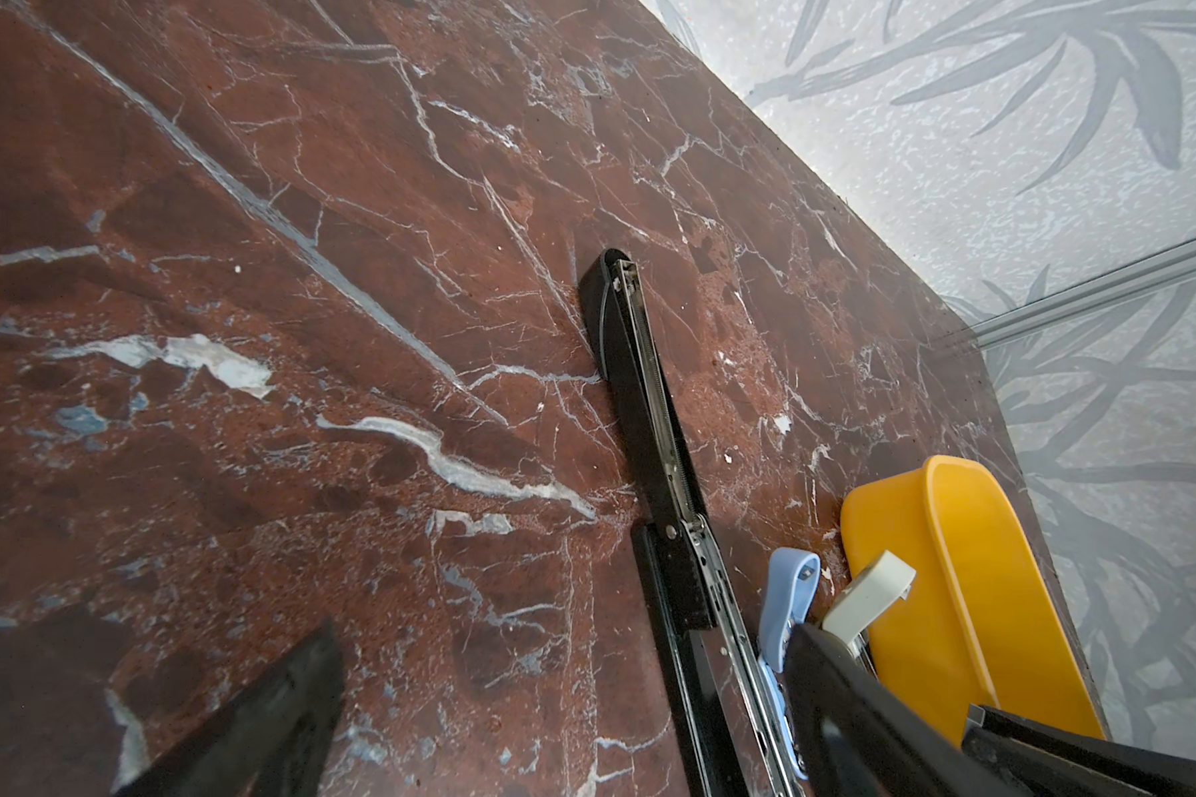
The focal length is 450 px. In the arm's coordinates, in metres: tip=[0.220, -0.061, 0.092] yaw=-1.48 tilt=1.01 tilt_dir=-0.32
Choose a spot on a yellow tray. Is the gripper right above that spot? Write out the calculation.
Yellow tray: at (966, 642)
Spot straight below the gripper: (424, 637)
Offset right in the picture: about 0.279 m
Offset up in the picture: about -0.008 m
Picture right, in the arm's axes = (cos(yaw), sin(yaw)) = (cos(-1.48), sin(-1.48)) = (0.091, -0.996)
Picture up, in the arm's axes = (-sin(yaw), cos(yaw)) = (0.996, 0.091)
Move = offset right * picture right + offset up * picture up = 0.279 * (0.091, -0.996) + (-0.008) * (0.996, 0.091) = (0.017, -0.279) m
Target = tip + move = (0.220, -0.061) + (0.017, -0.279) = (0.237, -0.340) m
Distance to move = sqrt(0.017^2 + (-0.279)^2) = 0.280 m
Lined up (within 0.02 m)? 0.280 >= 0.02, so no
